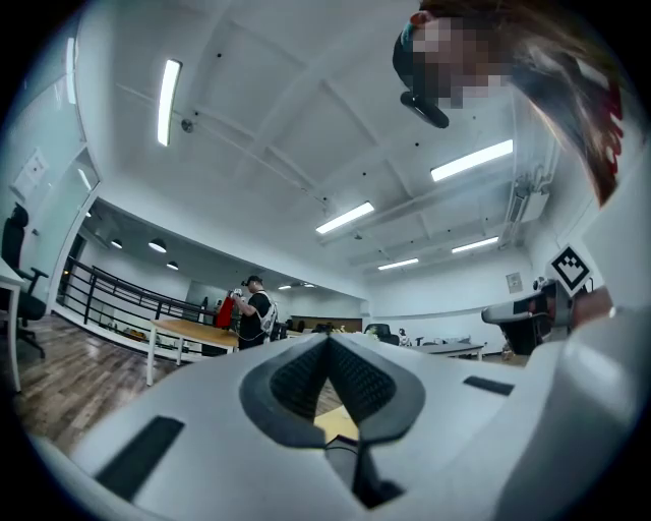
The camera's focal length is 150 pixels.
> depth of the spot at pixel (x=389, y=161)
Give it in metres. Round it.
~2.18 metres
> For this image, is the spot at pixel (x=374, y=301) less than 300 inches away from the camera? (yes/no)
yes
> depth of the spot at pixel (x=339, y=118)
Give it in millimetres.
~1774 millimetres
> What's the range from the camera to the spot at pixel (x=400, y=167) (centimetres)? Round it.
~229 centimetres
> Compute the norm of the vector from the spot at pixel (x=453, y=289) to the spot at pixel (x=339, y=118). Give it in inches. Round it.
~204 inches
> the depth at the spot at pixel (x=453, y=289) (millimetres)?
~3869 millimetres
